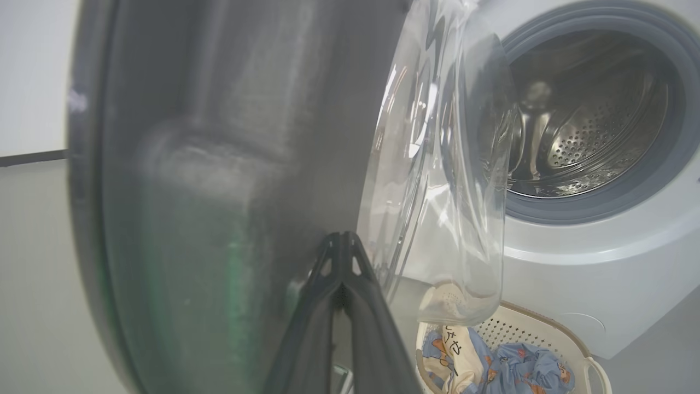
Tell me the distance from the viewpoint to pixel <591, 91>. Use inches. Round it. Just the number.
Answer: 15
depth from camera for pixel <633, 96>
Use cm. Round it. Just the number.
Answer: 35
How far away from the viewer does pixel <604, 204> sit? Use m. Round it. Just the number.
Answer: 0.43
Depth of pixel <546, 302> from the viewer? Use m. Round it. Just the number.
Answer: 0.55
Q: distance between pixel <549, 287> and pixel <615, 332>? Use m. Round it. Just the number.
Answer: 0.17
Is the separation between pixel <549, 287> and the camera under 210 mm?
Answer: no
